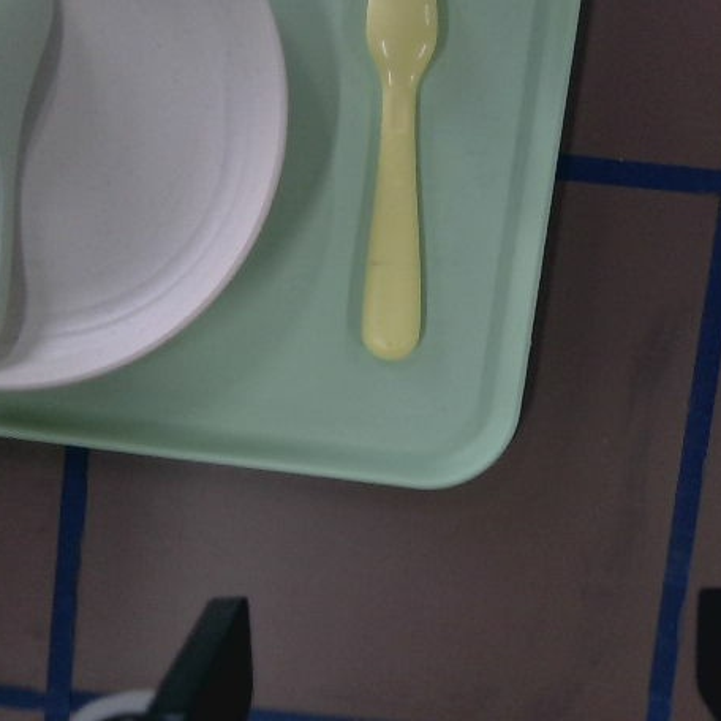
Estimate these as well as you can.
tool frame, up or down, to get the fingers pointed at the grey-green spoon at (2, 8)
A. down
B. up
B
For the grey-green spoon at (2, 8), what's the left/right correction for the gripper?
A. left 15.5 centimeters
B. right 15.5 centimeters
A
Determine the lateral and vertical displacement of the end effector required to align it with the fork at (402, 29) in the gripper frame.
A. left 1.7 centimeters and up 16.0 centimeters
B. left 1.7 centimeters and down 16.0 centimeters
A
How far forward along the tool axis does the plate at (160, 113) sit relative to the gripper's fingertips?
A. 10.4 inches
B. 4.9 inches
B
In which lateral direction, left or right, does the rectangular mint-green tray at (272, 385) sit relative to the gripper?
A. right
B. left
B
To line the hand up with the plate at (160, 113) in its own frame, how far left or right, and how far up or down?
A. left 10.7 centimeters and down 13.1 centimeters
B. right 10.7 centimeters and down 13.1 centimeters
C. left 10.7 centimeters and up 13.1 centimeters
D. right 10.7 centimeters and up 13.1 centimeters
C
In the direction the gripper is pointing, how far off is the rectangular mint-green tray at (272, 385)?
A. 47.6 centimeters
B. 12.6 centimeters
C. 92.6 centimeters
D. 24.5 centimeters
B
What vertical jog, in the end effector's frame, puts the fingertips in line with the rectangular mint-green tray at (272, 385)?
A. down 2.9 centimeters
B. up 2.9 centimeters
B
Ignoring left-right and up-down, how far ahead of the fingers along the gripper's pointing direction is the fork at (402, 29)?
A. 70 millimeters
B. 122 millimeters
B
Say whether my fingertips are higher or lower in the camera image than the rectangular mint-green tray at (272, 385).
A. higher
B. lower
B
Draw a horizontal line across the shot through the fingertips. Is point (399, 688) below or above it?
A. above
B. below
B
